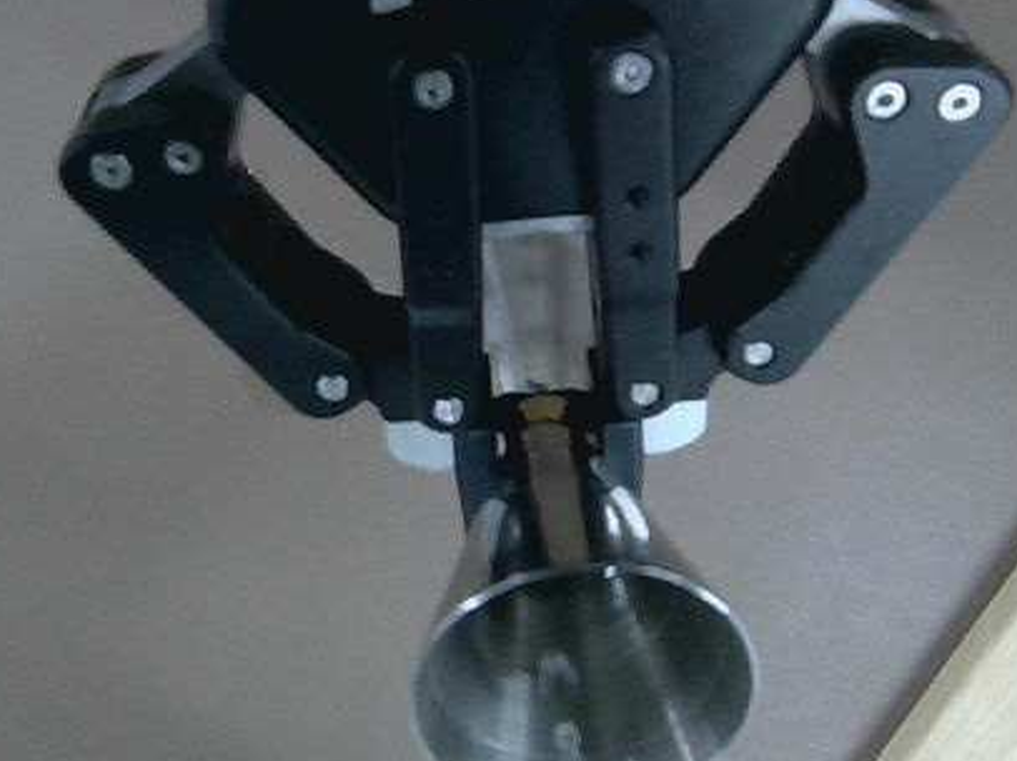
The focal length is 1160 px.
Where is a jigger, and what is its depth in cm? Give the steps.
Pixel: (574, 619)
Opposite edges: (451, 582), (750, 705)
Size in pixels = √((750 - 451)² + (705 - 582)²) = 323 px
True size ≈ 4.3 cm
Distance from the camera = focal length × true size / size in pixels = 1160 × 4.3 / 323 = 15.4 cm
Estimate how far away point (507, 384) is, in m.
0.188
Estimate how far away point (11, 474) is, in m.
0.415
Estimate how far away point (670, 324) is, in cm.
16.6
